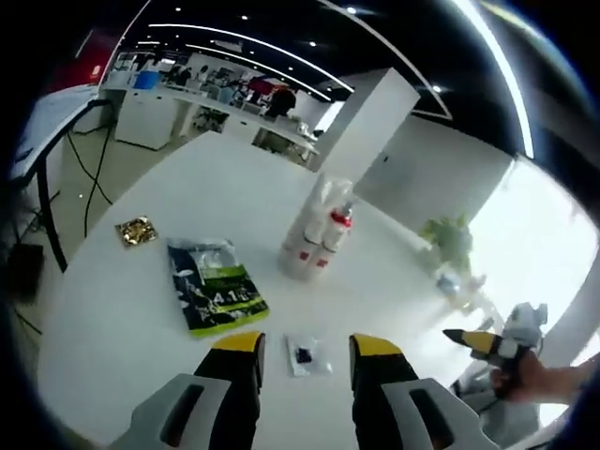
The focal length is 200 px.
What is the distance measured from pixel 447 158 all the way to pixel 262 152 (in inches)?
109.90

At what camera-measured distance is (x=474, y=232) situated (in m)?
1.816

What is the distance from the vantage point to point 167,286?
20.5 cm

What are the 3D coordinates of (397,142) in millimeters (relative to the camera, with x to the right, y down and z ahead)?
(1657, -1896, 3065)

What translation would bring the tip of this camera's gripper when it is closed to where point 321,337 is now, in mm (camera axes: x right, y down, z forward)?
(22, 91, 155)

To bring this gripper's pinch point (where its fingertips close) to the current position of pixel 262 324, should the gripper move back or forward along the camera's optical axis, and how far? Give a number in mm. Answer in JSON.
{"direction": "forward", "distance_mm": 123}

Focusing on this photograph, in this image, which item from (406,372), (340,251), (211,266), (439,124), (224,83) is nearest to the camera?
(406,372)

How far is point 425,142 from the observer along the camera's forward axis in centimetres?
259.8

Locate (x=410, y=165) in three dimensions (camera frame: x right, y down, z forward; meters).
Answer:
(1.685, -1.323, 2.799)

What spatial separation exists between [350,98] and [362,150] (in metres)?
0.933

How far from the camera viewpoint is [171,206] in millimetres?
308

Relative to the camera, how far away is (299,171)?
38.45 inches

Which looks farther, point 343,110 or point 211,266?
point 343,110

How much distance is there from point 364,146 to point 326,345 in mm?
2944

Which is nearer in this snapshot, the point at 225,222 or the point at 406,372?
the point at 406,372

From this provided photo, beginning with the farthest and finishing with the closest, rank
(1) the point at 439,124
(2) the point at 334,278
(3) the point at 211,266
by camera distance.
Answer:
(1) the point at 439,124 > (2) the point at 334,278 > (3) the point at 211,266

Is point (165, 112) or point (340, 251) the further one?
point (165, 112)

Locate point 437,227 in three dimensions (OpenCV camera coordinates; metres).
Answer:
(0.760, -0.105, 0.994)

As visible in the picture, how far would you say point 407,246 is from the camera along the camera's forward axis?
1.040 m

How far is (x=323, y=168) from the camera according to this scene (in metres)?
2.767

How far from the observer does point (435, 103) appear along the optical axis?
209.8cm

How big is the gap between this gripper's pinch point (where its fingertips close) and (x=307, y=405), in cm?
15.5

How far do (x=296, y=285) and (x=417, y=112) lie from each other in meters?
4.018

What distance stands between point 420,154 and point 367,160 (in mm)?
975

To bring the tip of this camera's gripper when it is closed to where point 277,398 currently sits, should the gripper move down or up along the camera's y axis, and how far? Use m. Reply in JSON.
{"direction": "down", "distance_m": 0.124}

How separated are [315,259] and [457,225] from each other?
1.075 m

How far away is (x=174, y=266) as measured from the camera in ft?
0.755
